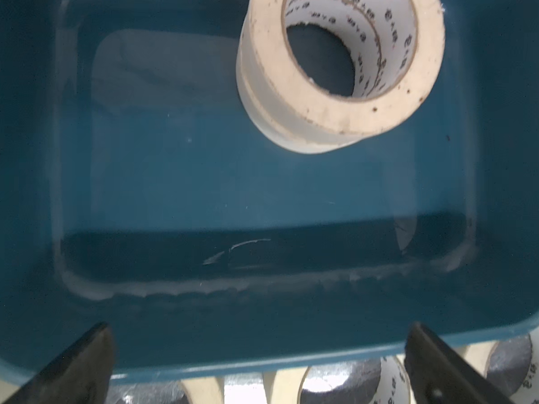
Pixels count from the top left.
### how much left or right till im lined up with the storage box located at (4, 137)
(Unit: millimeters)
146 millimeters left.

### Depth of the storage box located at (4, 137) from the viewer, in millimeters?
Approx. 174 millimeters.

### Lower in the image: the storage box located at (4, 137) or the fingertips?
The fingertips.

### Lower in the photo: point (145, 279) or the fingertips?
The fingertips.

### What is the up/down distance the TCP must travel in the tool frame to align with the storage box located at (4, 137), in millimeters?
25 millimeters up.

